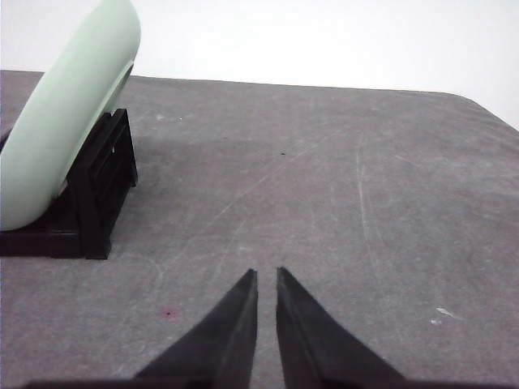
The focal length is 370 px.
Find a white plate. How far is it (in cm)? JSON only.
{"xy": [79, 88], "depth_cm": 20.8}
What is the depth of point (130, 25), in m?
0.248
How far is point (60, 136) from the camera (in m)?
0.208
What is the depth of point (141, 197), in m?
0.358
